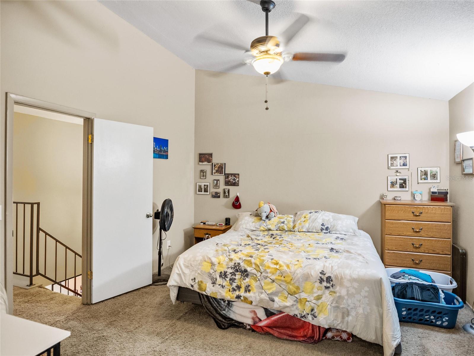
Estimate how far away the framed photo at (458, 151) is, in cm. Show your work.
Edge pixels: (458, 140), (458, 163)
True span: about 26.5 cm
Apparent span = 163 - 140 = 23 px
Focal length: about 270 px
Depth = focal length * true span / apparent span = 270 * 26.5 / 23 = 311.1 cm
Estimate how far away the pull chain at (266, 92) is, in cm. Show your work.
Edge pixels: (265, 75), (266, 110)
True span: about 29.8 cm
Apparent span = sqrt((266 - 265)^2 + (110 - 75)^2) = 35 px
Depth = focal length * true span / apparent span = 270 * 29.8 / 35 = 229.9 cm
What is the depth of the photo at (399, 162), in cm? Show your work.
Edge pixels: (387, 161), (408, 161)
True span: about 28.3 cm
Apparent span = 408 - 387 = 21 px
Depth = focal length * true span / apparent span = 270 * 28.3 / 21 = 363.9 cm
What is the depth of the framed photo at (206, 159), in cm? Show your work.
Edge pixels: (198, 158), (212, 158)
True span: about 24.5 cm
Apparent span = 212 - 198 = 14 px
Depth = focal length * true span / apparent span = 270 * 24.5 / 14 = 472.5 cm
